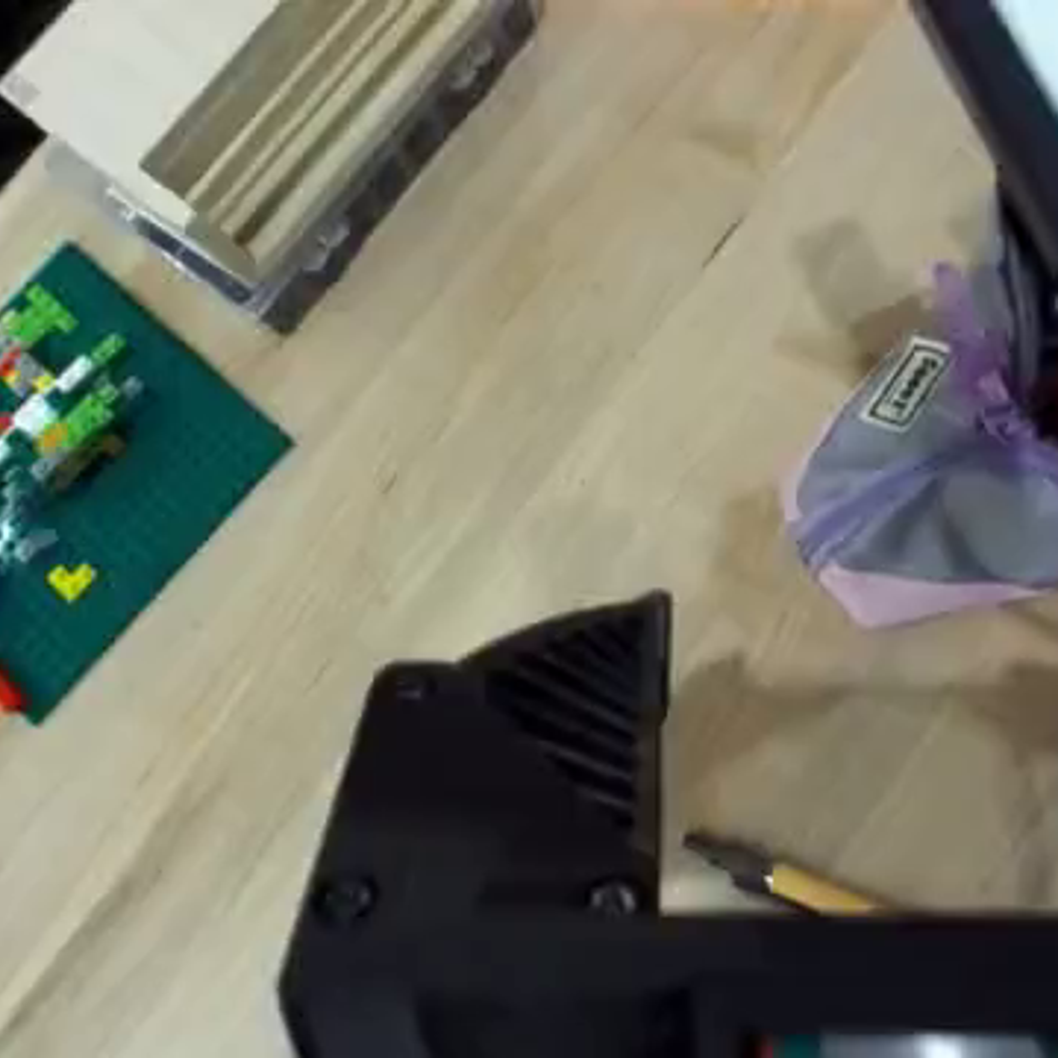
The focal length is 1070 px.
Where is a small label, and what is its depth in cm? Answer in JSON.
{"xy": [903, 395], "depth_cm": 36.8}
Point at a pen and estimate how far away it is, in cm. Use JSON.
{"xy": [759, 871], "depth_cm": 39.6}
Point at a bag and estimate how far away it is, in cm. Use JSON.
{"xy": [950, 515], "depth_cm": 35.8}
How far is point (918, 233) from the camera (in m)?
0.449
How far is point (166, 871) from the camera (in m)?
0.433
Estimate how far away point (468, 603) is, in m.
0.440
